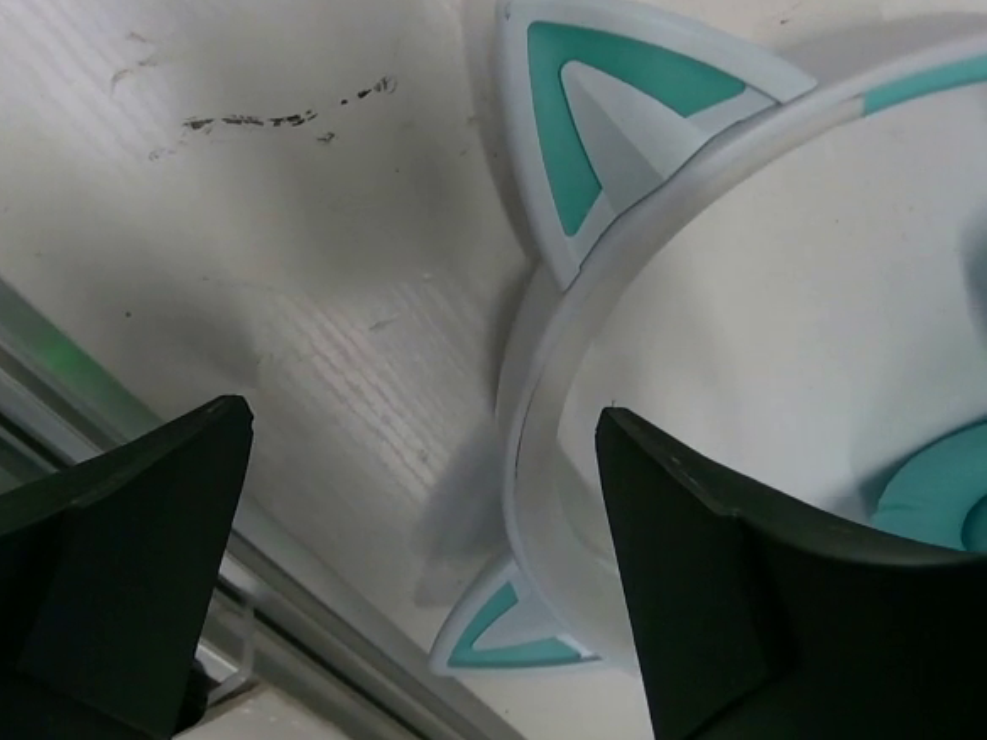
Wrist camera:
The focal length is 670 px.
Does the end effector need a leftward or rightward shift to align with the aluminium rail @ (7, 337)?
Left.
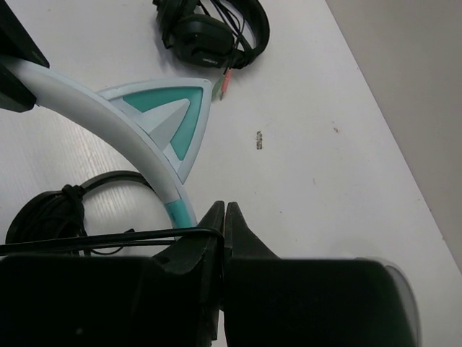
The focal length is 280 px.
Does the end effector need a leftward or rightward shift to align with the headband @ (109, 116)?
Left.
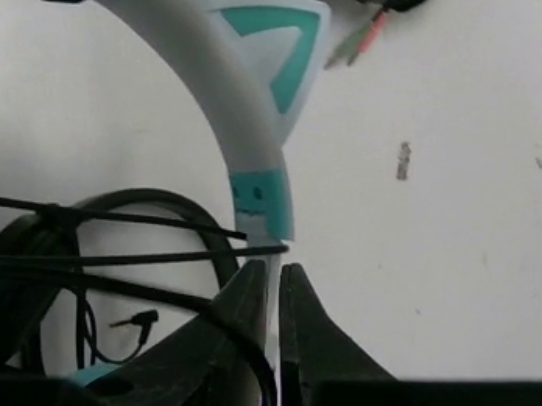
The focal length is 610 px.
Does the end effector need a leftward or rightward shift to align with the headband @ (229, 105)?
Left.
